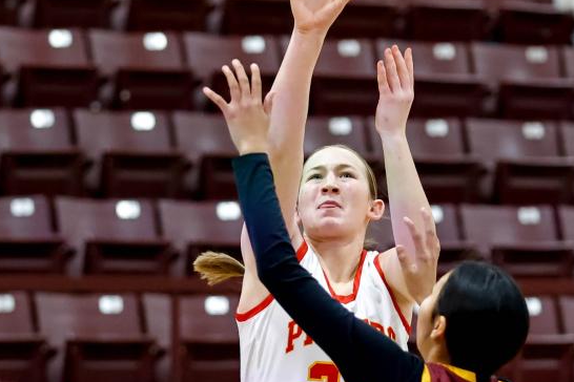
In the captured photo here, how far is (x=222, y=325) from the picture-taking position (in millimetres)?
12122

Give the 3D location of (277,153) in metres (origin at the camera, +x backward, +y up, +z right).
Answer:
(-5.53, 0.07, -0.02)

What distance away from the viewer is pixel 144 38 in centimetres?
1571

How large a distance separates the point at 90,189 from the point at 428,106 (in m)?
2.20

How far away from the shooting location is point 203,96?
1554 cm

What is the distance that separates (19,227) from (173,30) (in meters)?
3.30

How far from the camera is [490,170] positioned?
14.8 meters

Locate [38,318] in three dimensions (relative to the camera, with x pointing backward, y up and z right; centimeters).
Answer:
(-1210, -53, -103)

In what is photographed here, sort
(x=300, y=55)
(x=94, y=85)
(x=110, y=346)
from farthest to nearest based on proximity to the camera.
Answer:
1. (x=94, y=85)
2. (x=110, y=346)
3. (x=300, y=55)

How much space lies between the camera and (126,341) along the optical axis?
11.4 metres

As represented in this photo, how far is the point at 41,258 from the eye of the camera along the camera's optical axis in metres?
12.7

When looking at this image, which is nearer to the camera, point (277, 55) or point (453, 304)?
point (453, 304)

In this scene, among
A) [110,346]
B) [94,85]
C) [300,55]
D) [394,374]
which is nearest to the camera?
[394,374]

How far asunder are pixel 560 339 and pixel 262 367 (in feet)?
20.7

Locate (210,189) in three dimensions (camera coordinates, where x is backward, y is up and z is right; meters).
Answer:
(-14.04, 0.01, -0.37)

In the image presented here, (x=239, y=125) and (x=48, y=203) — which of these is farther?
(x=48, y=203)

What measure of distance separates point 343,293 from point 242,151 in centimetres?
108

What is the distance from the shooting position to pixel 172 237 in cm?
1336

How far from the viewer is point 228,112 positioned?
480cm

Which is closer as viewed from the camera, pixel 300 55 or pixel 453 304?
pixel 453 304

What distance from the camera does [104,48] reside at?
51.5 ft

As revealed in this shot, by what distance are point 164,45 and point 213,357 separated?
4482 millimetres

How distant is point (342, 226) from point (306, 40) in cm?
43
